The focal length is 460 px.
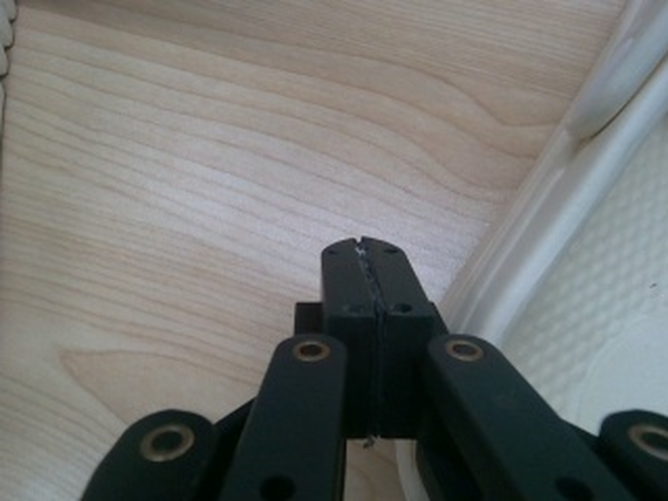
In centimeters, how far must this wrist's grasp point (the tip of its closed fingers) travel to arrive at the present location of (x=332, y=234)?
3.3

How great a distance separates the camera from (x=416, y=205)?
14.3 centimetres

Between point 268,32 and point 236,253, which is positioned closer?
point 236,253

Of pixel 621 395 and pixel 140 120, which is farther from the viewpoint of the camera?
pixel 140 120

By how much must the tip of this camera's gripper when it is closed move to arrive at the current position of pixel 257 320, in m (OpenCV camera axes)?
(-0.029, 0.015, 0.024)

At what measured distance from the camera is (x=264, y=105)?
0.532 feet

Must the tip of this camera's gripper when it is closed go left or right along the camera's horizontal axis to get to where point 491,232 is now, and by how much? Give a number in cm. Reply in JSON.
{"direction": "right", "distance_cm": 4.1}

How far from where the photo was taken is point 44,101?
0.175m

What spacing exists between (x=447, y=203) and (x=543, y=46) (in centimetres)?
6.8

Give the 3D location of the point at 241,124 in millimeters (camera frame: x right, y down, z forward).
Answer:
(-33, -45, 161)

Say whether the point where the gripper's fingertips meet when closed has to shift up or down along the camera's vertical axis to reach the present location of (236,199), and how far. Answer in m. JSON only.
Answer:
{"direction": "up", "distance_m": 0.023}

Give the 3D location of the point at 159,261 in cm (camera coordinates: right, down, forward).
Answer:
(-5.7, 0.4, 14.6)

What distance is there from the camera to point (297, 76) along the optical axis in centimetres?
16.5

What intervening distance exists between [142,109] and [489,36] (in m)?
0.129

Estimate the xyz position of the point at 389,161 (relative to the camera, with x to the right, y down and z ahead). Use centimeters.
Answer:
(1.8, -2.9, 14.9)

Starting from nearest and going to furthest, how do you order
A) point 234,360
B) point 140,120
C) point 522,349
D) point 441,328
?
point 441,328 < point 522,349 < point 234,360 < point 140,120

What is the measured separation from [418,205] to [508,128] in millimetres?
40

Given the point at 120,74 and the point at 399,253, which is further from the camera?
the point at 120,74

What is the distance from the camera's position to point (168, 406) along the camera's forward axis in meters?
0.131

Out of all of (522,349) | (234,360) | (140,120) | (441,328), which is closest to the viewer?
(441,328)

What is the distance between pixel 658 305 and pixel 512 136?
0.064 metres

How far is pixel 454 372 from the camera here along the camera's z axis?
0.066 metres

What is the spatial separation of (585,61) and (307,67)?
0.095 m

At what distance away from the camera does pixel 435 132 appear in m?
0.151

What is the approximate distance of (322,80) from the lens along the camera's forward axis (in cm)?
16.3

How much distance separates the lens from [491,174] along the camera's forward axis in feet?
0.472

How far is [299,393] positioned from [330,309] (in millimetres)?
21
